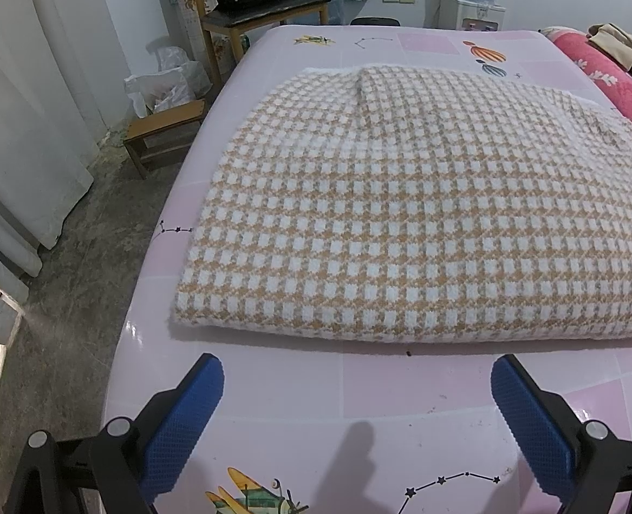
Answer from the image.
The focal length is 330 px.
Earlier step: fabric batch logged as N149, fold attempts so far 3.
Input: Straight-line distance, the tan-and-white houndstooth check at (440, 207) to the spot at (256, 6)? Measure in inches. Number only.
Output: 46.1
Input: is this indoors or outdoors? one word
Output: Indoors
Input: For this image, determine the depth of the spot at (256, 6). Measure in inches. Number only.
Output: 36.5
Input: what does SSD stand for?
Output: Solid-state drive
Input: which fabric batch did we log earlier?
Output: Batch N149
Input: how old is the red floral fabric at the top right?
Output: I can't tell its age from a photo.
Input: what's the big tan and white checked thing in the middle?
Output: It's a folded piece of fabric, like a blanket.
